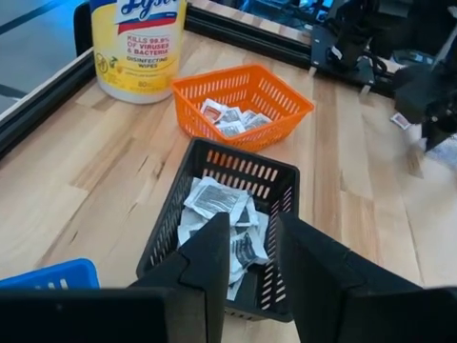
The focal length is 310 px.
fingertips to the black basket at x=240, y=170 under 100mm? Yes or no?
No.

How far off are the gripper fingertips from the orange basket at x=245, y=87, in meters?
Measured from the fingertips, the orange basket at x=245, y=87 is 0.374m away.

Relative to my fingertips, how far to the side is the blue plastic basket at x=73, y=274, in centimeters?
Compared with the fingertips, the blue plastic basket at x=73, y=274 sits off to the side by 10.8cm to the left.

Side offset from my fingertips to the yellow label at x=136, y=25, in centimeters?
The lateral move that lines the hand up with the yellow label at x=136, y=25 is 11.0cm to the left.

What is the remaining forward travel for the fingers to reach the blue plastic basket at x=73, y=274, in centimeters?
The approach-axis offset between the TCP and the blue plastic basket at x=73, y=274 is 6.4cm.

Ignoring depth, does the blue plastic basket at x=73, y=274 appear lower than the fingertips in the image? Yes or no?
Yes.

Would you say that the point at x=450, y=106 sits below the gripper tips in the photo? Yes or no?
No.

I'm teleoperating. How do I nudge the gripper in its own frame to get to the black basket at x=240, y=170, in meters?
Using the gripper's own axes, the move from the fingertips to the black basket at x=240, y=170 is 0.004m to the right, 0.052m down and 0.212m forward.

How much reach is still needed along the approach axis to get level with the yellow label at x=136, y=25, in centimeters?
Along the tool axis, the yellow label at x=136, y=25 sits beyond the tool tip by 27.5cm.

